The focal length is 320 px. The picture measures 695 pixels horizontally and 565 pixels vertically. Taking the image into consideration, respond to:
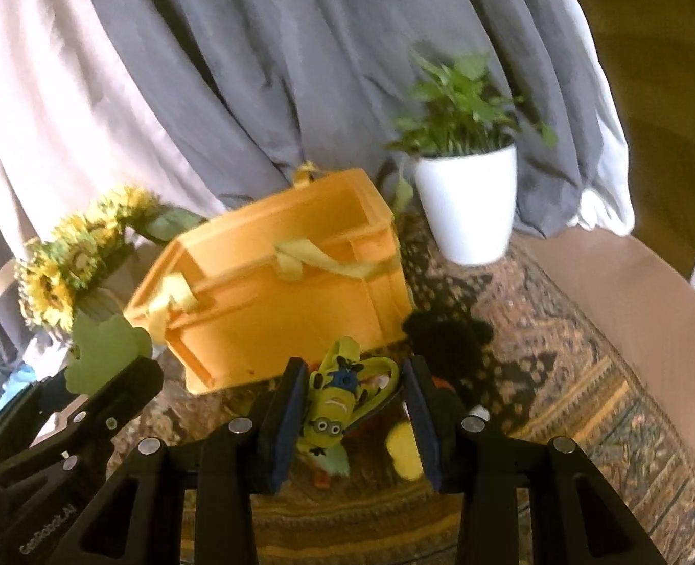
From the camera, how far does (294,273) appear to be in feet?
0.842

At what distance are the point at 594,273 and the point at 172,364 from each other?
60.8 cm

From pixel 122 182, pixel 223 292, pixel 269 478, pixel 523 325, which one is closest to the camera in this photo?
pixel 269 478

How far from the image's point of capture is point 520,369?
25.9 centimetres

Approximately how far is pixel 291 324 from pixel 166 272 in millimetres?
195

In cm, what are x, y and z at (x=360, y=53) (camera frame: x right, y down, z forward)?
(1.8, -36.7, 40.9)

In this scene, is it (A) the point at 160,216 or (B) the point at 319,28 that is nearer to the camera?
(B) the point at 319,28

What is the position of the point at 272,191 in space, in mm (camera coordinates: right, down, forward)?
(-124, -149, 492)

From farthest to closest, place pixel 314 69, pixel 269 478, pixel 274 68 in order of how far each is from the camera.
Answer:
1. pixel 274 68
2. pixel 314 69
3. pixel 269 478

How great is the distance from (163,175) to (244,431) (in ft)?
1.734

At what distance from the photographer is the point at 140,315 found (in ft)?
0.883

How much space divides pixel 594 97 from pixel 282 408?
1.618 feet

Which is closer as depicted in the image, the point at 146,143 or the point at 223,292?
the point at 223,292

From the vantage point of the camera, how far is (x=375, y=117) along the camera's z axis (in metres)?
0.458

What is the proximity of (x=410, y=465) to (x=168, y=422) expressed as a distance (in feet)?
0.988

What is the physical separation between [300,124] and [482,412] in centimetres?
42.1

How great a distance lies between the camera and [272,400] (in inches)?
3.61

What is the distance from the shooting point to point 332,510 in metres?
0.207

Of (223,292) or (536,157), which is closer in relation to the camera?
(223,292)

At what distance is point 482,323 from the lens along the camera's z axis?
0.299m

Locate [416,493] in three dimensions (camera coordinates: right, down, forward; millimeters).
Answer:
(53, 165, 202)

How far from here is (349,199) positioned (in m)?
0.413

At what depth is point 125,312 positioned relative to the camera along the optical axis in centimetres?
27.6
